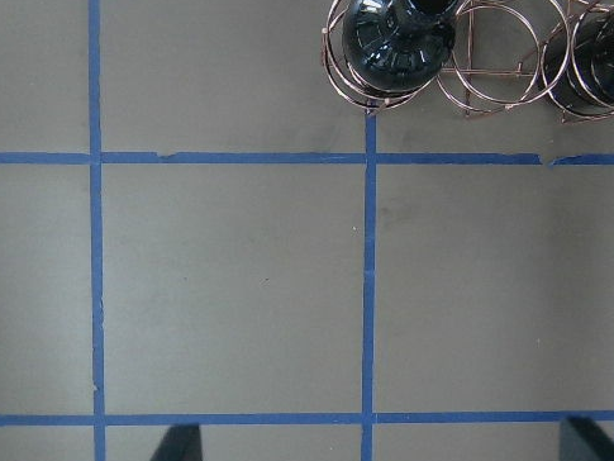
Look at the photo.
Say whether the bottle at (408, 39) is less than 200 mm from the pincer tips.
No.
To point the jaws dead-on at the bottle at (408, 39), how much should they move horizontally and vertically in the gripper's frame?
30 mm to the right and 143 mm up.
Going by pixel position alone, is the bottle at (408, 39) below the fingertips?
No.
